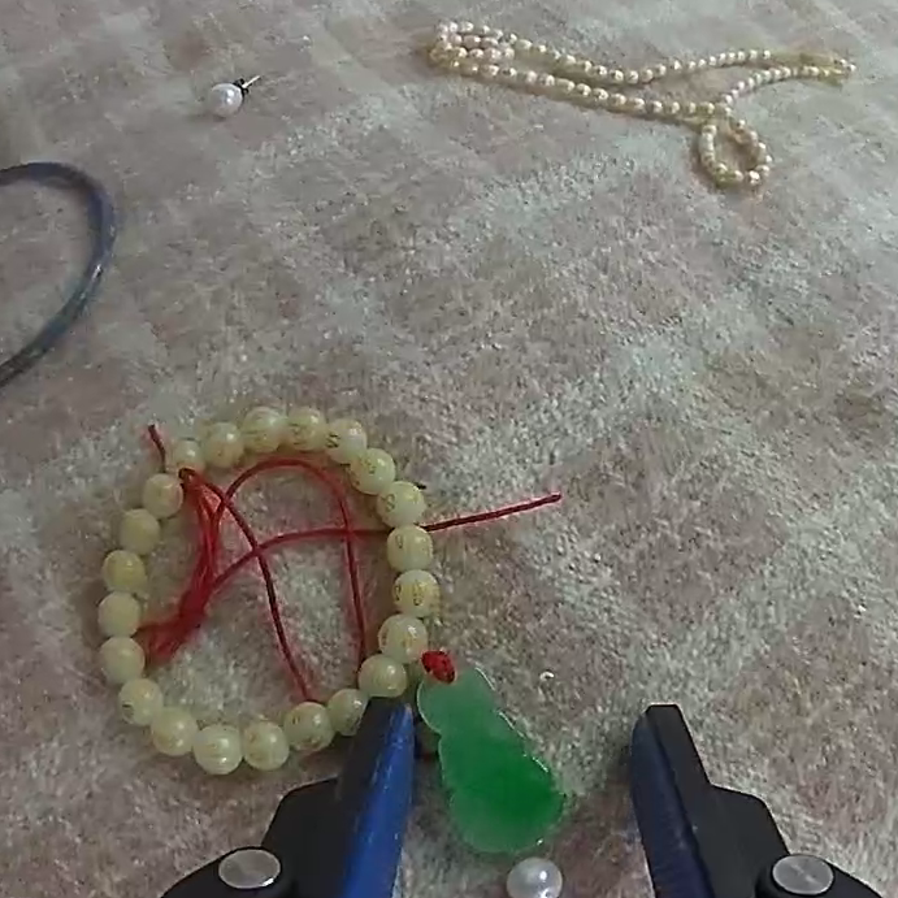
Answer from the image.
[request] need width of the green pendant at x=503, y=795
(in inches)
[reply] 0.6 in
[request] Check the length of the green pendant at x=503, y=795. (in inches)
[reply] 1.3 in
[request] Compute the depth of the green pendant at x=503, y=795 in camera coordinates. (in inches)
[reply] 4.6 in
